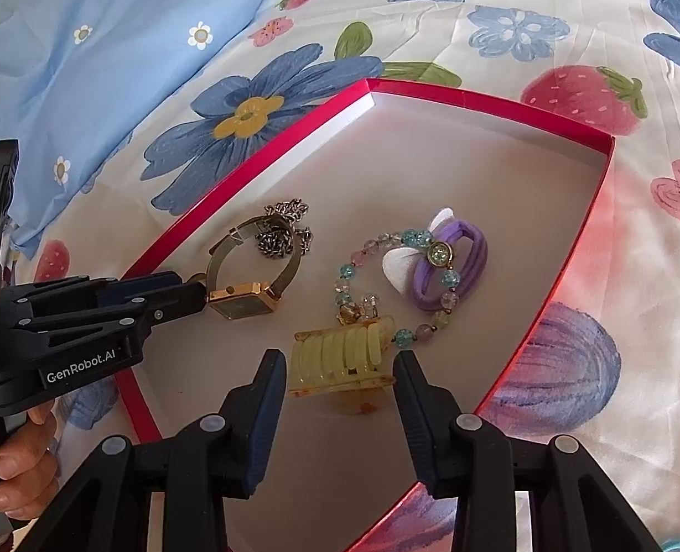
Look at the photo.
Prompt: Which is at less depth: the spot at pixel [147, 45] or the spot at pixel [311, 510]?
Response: spot at pixel [311, 510]

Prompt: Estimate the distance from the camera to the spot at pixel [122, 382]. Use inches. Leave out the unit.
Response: 6.2

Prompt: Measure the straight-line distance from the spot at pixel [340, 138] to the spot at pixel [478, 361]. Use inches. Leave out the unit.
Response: 8.0

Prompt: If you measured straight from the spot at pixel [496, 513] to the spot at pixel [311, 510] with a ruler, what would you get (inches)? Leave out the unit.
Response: 3.6

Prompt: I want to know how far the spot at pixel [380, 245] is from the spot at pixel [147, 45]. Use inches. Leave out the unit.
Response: 21.2

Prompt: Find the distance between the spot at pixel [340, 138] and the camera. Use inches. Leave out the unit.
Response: 10.2

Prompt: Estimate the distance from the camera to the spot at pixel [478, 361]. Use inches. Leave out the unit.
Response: 5.1

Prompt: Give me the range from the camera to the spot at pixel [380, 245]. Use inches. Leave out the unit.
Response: 7.2

